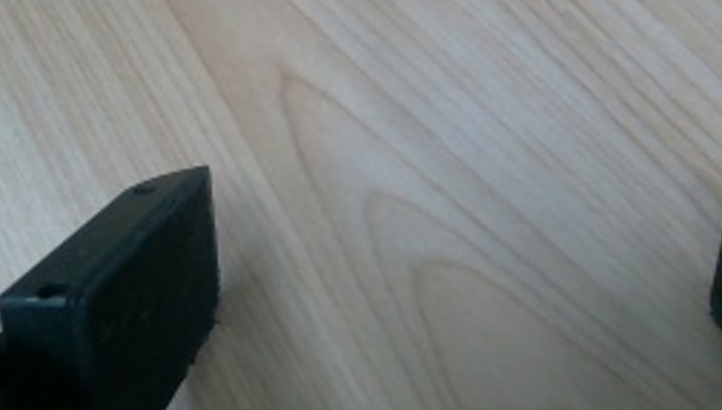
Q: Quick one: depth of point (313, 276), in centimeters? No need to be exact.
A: 11
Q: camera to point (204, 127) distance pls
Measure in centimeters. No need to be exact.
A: 12
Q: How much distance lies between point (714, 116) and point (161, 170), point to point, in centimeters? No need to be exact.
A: 11
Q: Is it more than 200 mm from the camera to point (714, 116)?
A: Nope
